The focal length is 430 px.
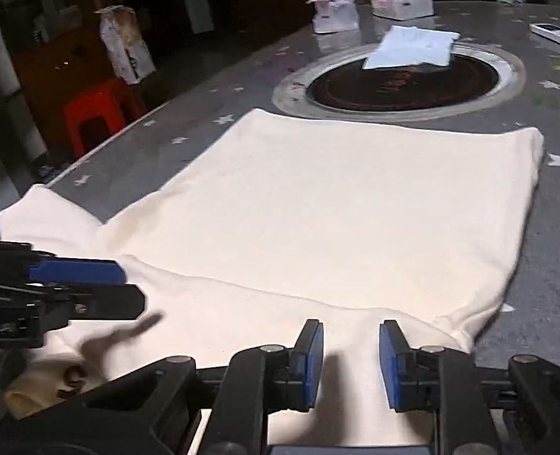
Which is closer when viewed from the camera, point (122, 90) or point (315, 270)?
point (315, 270)

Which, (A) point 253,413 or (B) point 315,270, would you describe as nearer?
(A) point 253,413

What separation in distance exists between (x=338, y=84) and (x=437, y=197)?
0.979 ft

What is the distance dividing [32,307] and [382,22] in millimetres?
796

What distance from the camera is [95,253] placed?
30.2 centimetres

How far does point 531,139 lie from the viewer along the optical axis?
26.6cm

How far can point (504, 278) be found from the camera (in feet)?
0.617

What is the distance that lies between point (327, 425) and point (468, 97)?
0.371 meters

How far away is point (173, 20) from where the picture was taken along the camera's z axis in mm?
4535

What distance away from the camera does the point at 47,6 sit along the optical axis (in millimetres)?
1979

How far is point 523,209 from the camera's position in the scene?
0.222 meters

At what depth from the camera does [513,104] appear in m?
0.356

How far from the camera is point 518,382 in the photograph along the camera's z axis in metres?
0.072

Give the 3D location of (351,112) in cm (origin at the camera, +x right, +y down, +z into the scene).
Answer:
(7.2, -11.9, 42.2)

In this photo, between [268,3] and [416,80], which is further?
[268,3]

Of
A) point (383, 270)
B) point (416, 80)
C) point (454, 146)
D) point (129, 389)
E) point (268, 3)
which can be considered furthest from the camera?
point (268, 3)

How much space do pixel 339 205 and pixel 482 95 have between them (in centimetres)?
24.0

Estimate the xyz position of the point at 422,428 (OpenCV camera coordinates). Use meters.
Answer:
(0.049, 0.072, 0.133)

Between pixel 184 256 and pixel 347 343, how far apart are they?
14.5 cm

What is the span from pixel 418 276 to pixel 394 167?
0.369 ft

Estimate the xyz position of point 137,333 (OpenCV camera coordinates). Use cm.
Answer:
(-8.1, 5.9, 22.5)

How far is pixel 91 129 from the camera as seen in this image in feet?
6.320

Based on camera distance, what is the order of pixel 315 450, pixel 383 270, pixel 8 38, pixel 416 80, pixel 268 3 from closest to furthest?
pixel 315 450 → pixel 383 270 → pixel 416 80 → pixel 8 38 → pixel 268 3
